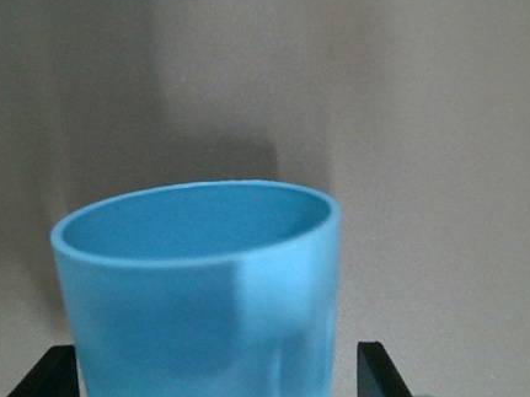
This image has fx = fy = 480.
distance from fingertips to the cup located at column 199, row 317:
5.6 centimeters
